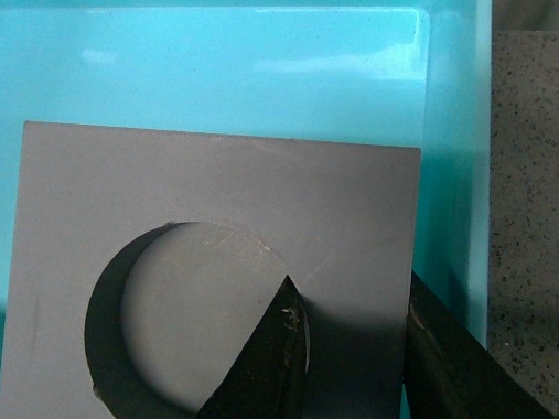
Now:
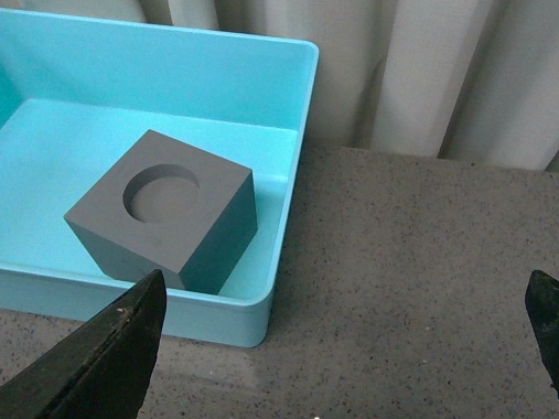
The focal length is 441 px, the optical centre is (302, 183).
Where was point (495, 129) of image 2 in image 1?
out of view
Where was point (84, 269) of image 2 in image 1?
hidden
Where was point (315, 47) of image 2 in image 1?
out of view
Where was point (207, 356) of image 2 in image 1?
out of view
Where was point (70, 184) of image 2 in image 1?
hidden
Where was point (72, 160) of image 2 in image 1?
[61, 111]
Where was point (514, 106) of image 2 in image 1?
out of view
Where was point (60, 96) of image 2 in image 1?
[28, 1]
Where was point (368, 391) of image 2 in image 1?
out of view
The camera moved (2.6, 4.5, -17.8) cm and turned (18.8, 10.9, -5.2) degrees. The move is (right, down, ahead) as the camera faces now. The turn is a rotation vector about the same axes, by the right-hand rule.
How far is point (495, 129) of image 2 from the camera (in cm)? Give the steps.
Same point in image 1: out of view, so can't triangulate
Estimated depth ~ 43.1 cm
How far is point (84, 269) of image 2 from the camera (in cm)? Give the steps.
Same point in image 1: hidden, so can't triangulate
Estimated depth ~ 34.0 cm
